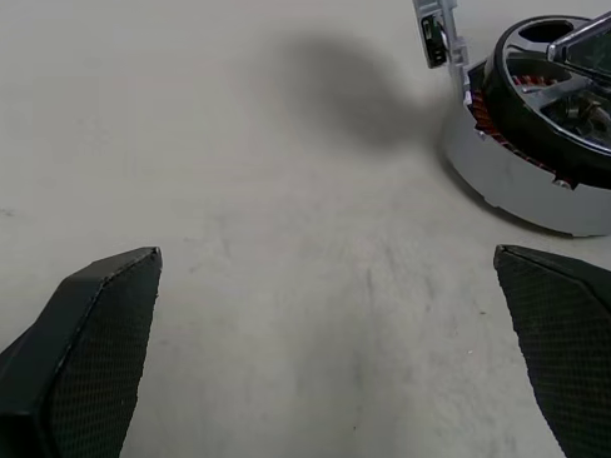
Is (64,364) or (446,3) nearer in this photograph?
(64,364)

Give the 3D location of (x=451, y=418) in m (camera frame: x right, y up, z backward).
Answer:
(0.043, -0.057, -0.152)

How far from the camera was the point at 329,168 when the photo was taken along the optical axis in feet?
0.659

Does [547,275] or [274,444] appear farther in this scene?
[274,444]

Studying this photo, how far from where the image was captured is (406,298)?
17.3 centimetres

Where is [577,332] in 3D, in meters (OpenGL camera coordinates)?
(0.042, -0.016, -0.078)

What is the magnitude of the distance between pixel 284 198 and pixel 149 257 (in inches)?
3.83

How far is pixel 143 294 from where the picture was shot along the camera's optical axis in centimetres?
9.1

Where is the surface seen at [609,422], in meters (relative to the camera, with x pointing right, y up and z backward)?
(0.042, -0.027, -0.072)

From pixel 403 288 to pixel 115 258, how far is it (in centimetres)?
11.0

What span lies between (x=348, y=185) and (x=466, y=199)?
4.8cm

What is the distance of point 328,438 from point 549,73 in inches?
6.21

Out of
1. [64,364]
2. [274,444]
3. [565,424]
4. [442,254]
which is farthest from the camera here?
[442,254]

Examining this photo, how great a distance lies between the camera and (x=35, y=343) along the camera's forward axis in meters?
0.062

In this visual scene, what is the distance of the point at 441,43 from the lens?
17.6cm

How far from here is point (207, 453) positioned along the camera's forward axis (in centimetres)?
13.2

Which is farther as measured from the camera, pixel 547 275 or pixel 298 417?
pixel 298 417

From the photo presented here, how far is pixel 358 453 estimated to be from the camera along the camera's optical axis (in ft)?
0.462

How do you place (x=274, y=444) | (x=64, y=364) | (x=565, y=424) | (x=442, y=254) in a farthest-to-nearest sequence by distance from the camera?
(x=442, y=254) → (x=274, y=444) → (x=565, y=424) → (x=64, y=364)

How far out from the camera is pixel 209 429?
136mm

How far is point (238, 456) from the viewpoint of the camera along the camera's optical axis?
0.134 meters

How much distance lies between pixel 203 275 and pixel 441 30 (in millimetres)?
118

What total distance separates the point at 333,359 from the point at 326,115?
111 mm
